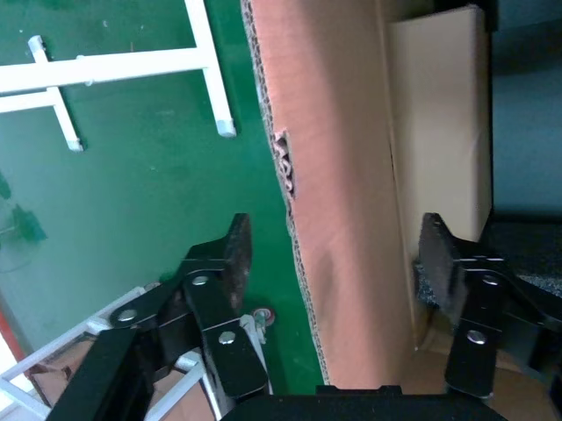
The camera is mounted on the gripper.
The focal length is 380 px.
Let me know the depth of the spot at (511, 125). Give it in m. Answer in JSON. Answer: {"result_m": 0.331}
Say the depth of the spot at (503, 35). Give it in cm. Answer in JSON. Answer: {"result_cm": 30.8}
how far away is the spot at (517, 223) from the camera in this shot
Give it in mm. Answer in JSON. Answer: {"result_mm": 350}
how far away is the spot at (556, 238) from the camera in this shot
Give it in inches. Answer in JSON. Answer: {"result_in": 12.4}
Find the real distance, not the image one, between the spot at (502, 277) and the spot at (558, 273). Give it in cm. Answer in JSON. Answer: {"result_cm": 21.4}
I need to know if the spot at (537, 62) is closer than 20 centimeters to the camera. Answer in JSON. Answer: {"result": false}
